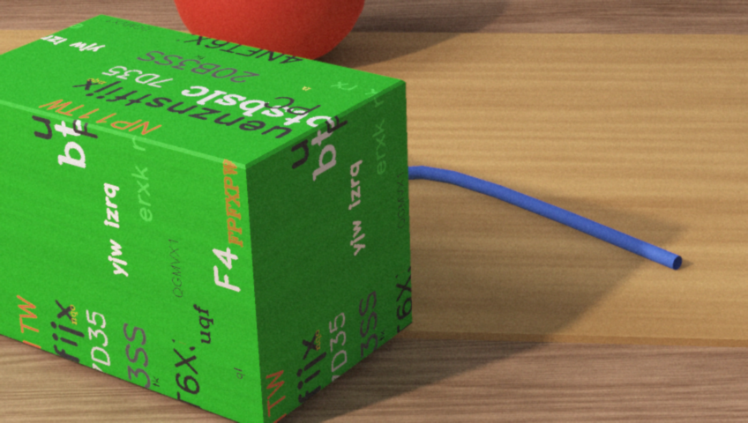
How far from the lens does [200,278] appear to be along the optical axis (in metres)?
0.45

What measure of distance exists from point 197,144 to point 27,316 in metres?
0.10

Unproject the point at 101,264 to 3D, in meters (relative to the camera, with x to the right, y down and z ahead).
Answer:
(-0.075, 0.015, 0.469)

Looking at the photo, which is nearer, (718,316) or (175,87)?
(175,87)

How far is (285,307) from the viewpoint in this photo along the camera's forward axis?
45.0cm

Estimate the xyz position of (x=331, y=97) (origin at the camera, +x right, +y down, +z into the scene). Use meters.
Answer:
(-0.012, -0.031, 0.463)

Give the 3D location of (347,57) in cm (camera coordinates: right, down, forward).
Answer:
(-1.1, -6.5, 71.9)

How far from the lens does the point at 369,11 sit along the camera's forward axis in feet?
2.56

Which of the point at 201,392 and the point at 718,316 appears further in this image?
the point at 718,316

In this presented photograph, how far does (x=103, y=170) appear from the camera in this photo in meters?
0.45

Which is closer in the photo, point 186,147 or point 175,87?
point 186,147

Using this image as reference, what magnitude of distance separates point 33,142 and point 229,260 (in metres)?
0.07

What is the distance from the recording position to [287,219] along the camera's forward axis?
44.2 cm

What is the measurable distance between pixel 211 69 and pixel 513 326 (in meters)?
0.12

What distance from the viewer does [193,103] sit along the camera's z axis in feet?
1.51

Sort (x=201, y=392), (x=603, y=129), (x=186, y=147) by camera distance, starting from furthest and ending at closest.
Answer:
(x=603, y=129)
(x=201, y=392)
(x=186, y=147)

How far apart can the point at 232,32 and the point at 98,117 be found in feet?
0.74

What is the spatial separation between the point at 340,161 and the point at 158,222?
5.1cm

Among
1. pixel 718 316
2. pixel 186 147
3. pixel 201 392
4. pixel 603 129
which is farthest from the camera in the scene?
pixel 603 129

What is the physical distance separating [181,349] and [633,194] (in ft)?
0.63

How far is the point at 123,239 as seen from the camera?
1.507ft

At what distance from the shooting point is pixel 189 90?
47.1 cm

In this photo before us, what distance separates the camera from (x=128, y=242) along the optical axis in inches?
18.05
